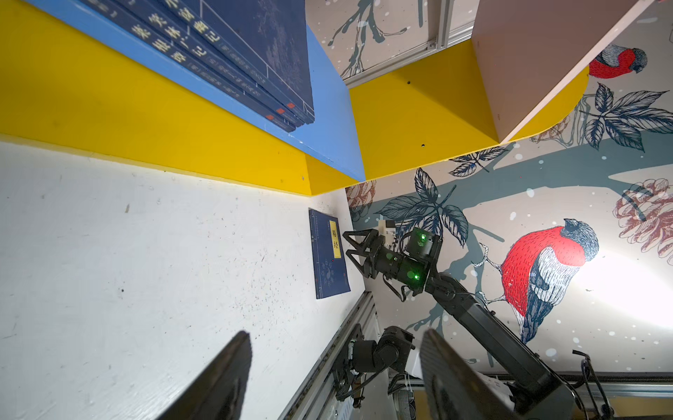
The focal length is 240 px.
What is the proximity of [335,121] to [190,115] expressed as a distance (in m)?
0.20

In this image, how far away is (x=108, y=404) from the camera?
0.586ft

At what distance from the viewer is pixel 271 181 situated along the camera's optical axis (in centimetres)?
41.4

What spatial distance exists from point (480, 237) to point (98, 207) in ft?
2.79

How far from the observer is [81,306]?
0.577ft

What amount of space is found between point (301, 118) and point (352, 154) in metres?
0.24

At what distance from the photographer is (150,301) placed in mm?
218

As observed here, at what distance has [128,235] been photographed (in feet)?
0.70

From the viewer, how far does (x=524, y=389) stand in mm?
428

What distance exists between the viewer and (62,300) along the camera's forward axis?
168 mm

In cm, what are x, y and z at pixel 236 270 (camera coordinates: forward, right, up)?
(31.9, -13.3, -8.2)

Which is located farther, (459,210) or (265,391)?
(459,210)

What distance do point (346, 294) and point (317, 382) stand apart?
24.5 centimetres

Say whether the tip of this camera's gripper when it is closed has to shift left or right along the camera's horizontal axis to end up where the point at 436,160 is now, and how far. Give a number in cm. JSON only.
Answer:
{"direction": "right", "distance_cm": 19.6}

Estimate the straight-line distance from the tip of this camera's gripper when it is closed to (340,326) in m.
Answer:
0.54

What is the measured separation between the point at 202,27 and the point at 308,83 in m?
0.11

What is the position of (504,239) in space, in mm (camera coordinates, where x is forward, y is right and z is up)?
(714, 511, -99)

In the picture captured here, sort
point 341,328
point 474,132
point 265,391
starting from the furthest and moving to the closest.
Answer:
point 341,328
point 474,132
point 265,391

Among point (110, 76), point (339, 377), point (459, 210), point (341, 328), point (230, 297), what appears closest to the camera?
point (110, 76)

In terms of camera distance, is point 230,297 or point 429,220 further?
point 429,220

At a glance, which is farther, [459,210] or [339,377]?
[459,210]

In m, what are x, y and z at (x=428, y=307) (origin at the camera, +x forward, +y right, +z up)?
(0.808, 0.319, -0.328)

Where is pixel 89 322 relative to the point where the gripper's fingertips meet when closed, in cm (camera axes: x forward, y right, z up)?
(8.4, -18.5, -3.2)

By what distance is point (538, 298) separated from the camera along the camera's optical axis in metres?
0.69

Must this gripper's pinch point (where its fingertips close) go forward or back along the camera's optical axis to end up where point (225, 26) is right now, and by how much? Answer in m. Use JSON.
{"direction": "forward", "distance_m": 0.030}

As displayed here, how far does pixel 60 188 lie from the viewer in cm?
17.9

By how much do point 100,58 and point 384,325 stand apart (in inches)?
36.77
